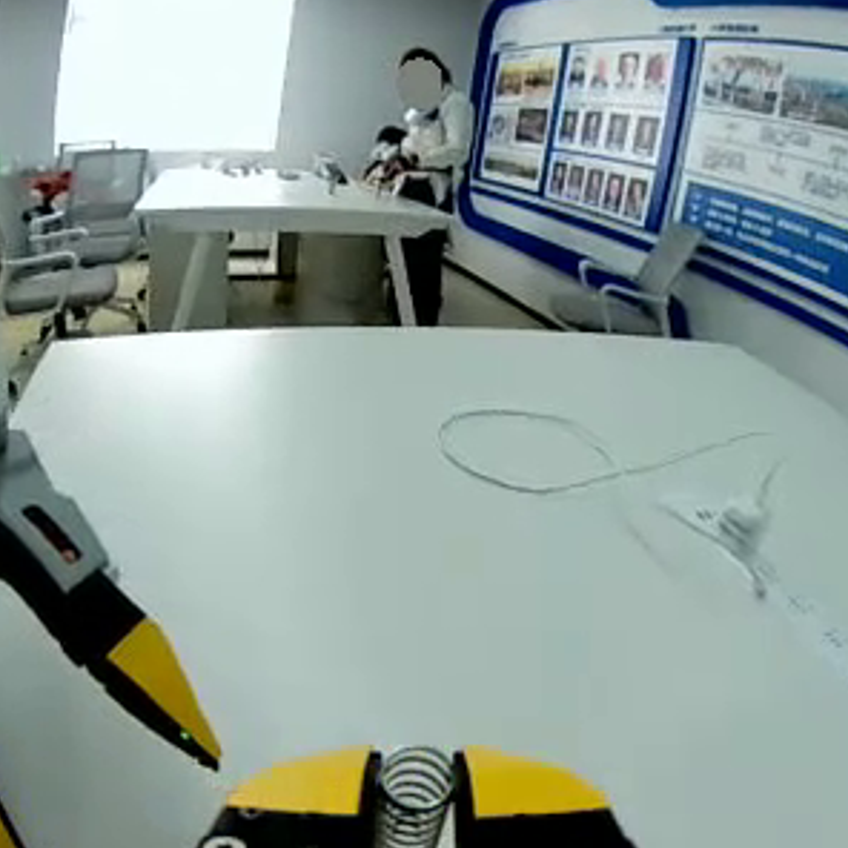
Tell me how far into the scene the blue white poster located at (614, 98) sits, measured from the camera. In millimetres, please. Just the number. 2774
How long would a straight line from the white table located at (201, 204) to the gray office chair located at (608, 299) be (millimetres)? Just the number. 1780
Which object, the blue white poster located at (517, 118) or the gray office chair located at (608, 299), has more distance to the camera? blue white poster
